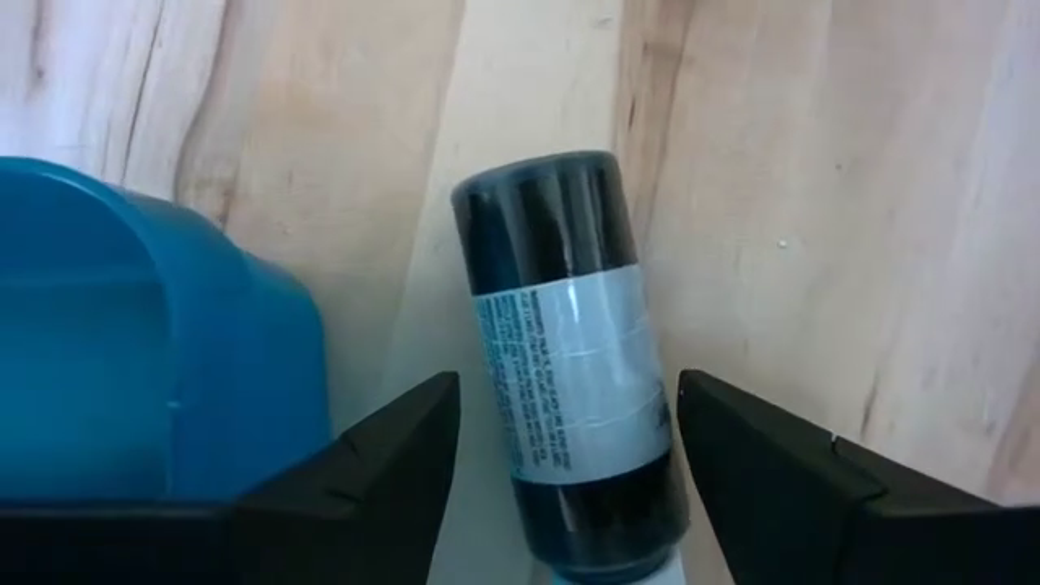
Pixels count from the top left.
How wide should I open the fingers to get around the white label at column 564, row 327 in inches?
I'd say 1.2 inches.
